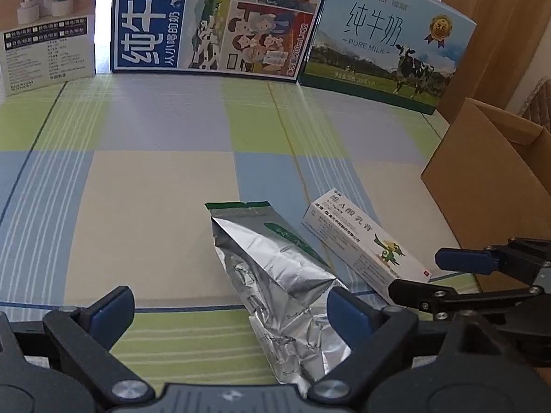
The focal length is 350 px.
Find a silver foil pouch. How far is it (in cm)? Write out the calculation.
Position in the image: (282, 281)
Edge pixels: (243, 304), (327, 265)
Size in pixels = √((327 − 243)² + (304 − 265)²) = 93 px
Real size ≈ 6.3 cm
Distance from the camera = focal length × real size ÷ size in pixels = 350 × 6.3 ÷ 93 = 23.7 cm
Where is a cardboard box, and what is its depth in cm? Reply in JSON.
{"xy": [500, 179], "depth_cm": 27.0}
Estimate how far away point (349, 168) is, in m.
0.39
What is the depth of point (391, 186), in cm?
37.9
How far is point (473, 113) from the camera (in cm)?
30.3
